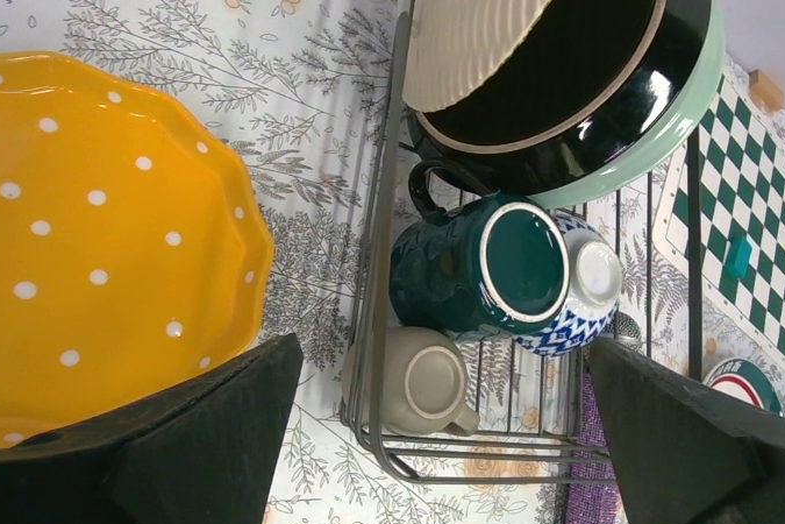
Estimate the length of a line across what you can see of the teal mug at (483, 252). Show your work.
Actual size ≈ 9.0 cm
Endpoints: (463, 340), (498, 192)
Apparent size = √((498 - 463)² + (340 - 192)²) = 152 px
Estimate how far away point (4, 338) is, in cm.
23.3
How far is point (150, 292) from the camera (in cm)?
26.8
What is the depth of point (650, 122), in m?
0.266
